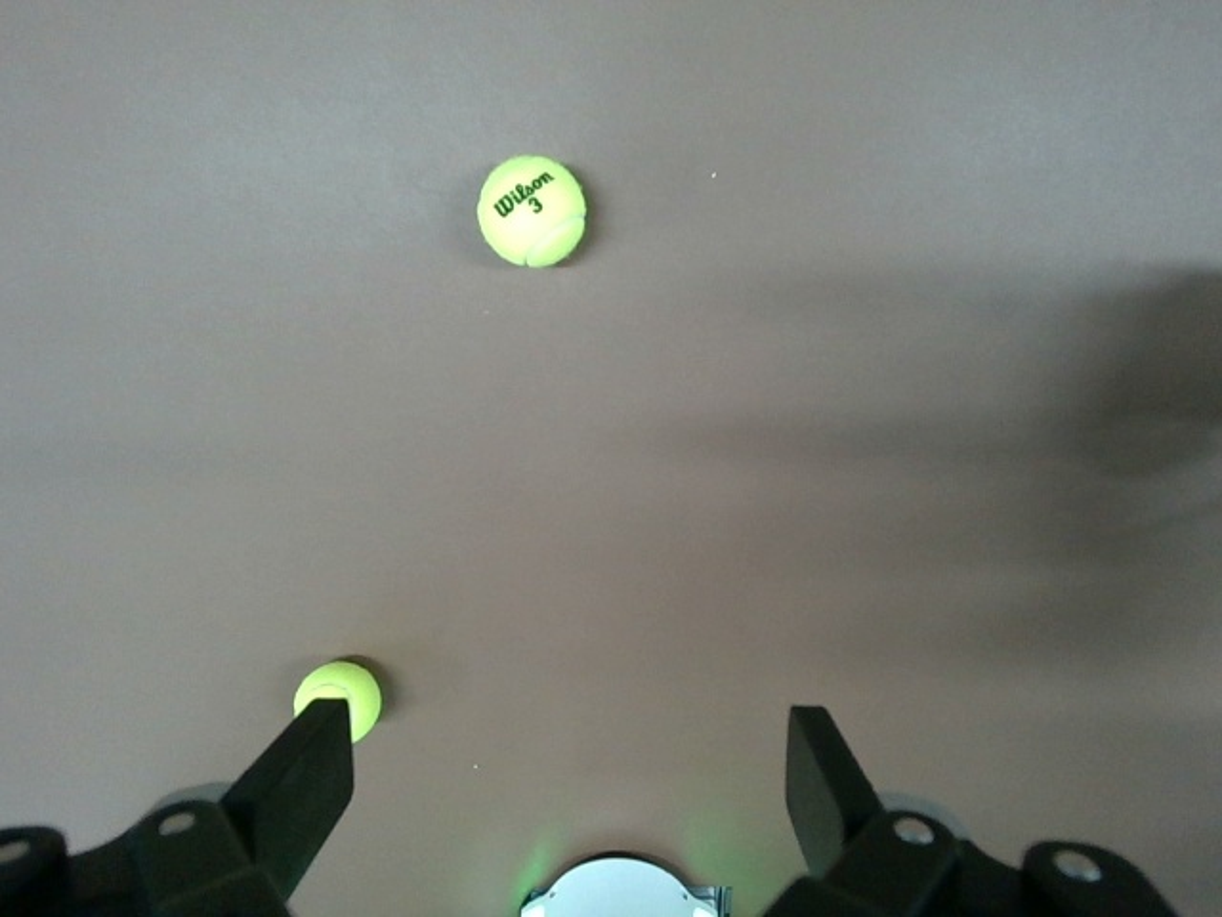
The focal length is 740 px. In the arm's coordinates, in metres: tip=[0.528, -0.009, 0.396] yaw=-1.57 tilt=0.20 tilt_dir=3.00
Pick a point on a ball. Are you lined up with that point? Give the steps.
Ball: pixel (531, 201)
Where the gripper would land: (617, 394)
Error right in the image ≈ -0.048 m
Error up in the image ≈ 0.134 m
Image right, in the arm's axes = (cos(yaw), sin(yaw)) = (cos(-1.57), sin(-1.57)) = (0.001, -1.000)
Image up, in the arm's axes = (-sin(yaw), cos(yaw)) = (1.000, 0.001)
Move = error right × image right + error up × image up = -0.048 × (0.001, -1.000) + 0.134 × (1.000, 0.001) = (0.134, 0.048) m
New position = tip + move = (0.528, -0.009) + (0.134, 0.048) = (0.662, 0.039) m
Length of the move = √(0.134² + 0.048²) = 0.142 m
Lined up (within 0.02 m)? 0.142 ≥ 0.02, so no
